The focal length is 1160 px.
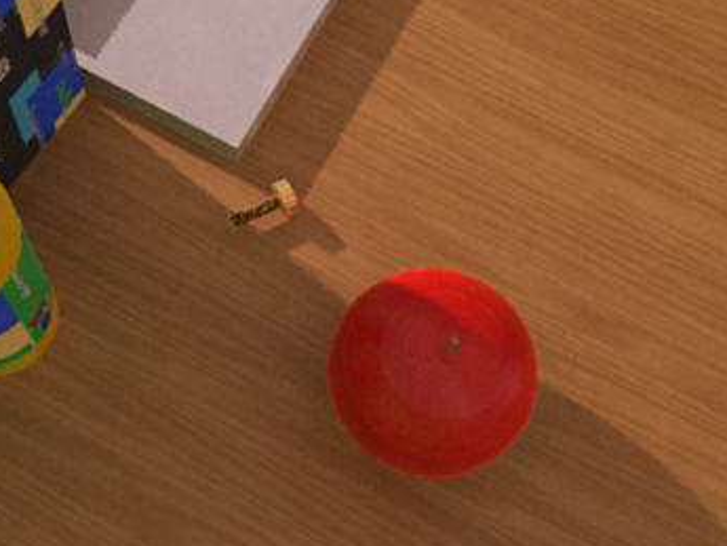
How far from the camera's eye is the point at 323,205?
46.9cm

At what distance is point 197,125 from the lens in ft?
1.493

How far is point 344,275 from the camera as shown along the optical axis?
0.461 metres

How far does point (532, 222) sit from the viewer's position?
47.7 centimetres

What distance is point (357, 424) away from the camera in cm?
39.8
